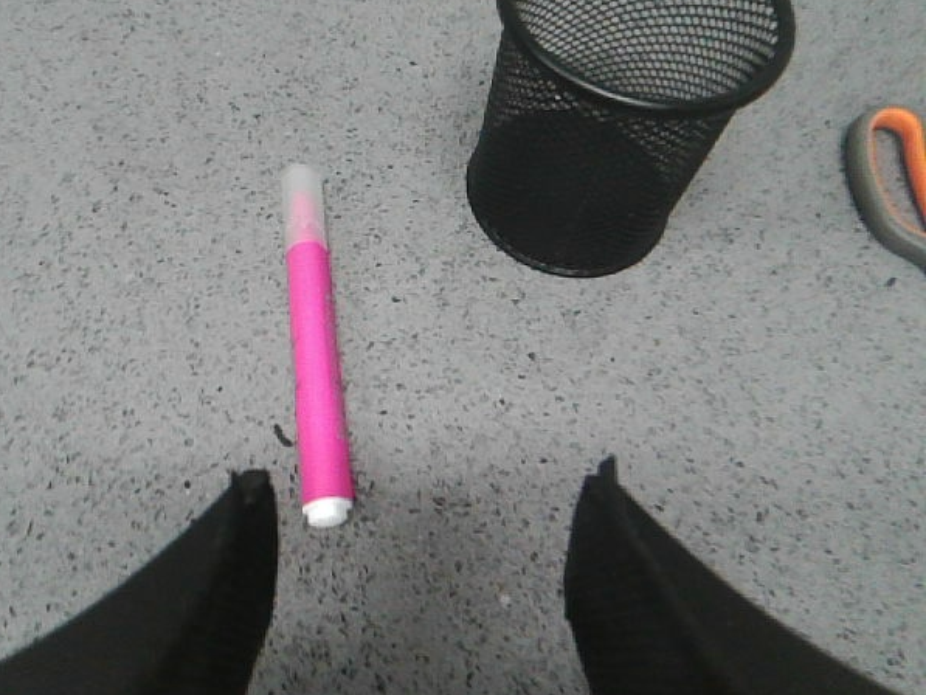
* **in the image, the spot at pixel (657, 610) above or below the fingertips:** below
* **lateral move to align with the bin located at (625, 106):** right 5.4 centimetres
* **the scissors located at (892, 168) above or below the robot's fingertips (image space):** above
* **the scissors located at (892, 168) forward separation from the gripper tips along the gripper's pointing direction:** 22.4 centimetres
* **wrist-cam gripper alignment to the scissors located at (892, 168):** right 19.7 centimetres and up 1.4 centimetres
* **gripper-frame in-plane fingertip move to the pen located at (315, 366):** left 3.5 centimetres and down 3.3 centimetres
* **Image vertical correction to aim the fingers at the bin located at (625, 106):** up
